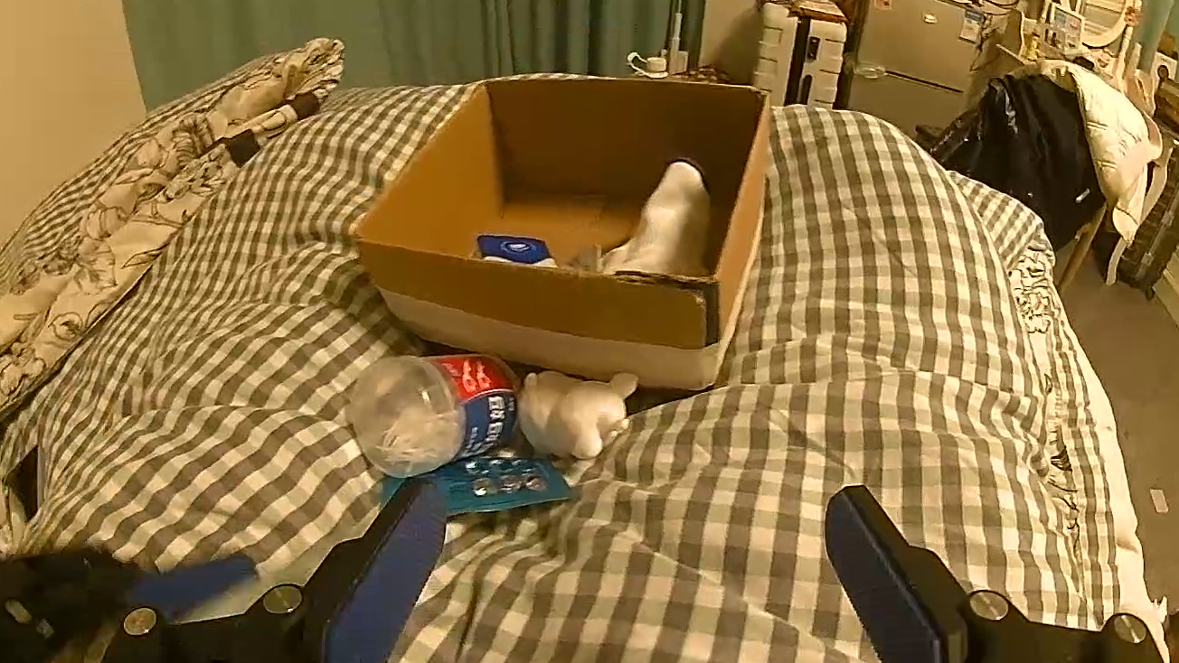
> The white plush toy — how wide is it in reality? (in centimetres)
about 4.5 centimeters
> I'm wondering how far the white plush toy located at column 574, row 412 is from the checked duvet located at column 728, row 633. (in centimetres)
about 15.5 centimeters
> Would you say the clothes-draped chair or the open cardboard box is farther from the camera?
the clothes-draped chair
